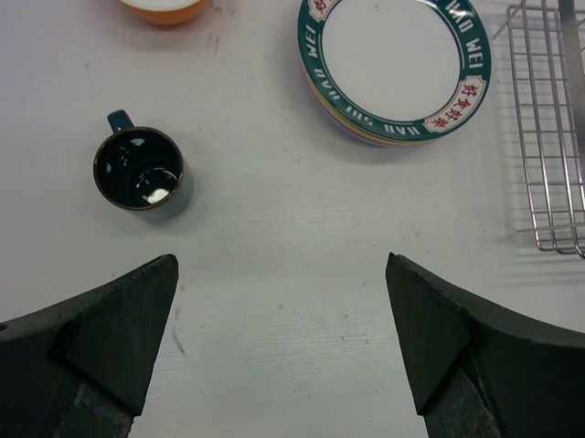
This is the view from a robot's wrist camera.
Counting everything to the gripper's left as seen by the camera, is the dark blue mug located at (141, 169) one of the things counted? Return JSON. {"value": "yes"}
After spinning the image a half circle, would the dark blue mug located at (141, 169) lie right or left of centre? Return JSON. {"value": "right"}
